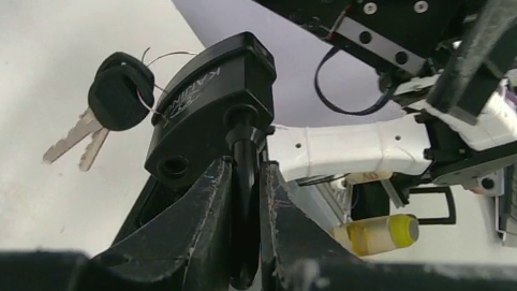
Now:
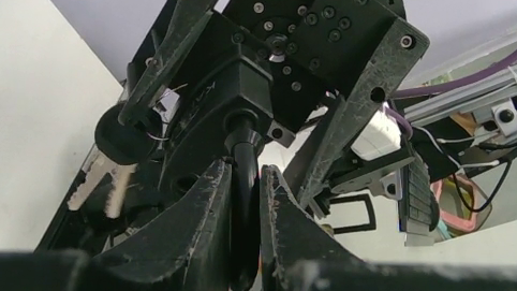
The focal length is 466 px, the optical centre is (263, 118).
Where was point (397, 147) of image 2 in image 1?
[515, 137]
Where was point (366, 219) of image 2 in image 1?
[446, 213]
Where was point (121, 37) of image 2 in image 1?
[215, 8]
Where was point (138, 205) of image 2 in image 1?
hidden
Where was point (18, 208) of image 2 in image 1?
[114, 172]
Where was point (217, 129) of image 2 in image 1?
moved
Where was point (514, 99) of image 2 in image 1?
out of view
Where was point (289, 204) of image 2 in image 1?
on the gripper
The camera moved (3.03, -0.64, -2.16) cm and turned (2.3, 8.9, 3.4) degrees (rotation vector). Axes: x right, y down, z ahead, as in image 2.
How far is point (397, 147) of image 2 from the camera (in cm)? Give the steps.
In image 1: (515, 137)
Lens distortion: small
Without the rotation = (515, 137) rotated by (-2.3, -8.9, -3.4) degrees = (430, 142)
Disparity in x = 430 - 397 = 33 px
Pixels from centre = 430 - 263 = 167 px
Depth = (focal length * move right - pixels from centre * move ahead) / disparity = (466 * 3.03 - 167 * (-2.16)) / 33 = (1411.98 - (-360.72)) / 33 = 1772.7 / 33 = 53.7 cm
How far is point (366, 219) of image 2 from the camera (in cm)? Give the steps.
In image 1: (446, 213)
Lens distortion: small
Without the rotation = (446, 213) rotated by (-2.3, -8.9, -3.4) degrees = (373, 219)
Disparity in x = 373 - 366 = 7 px, too small to triangulate
Depth ≈ 210.6 cm
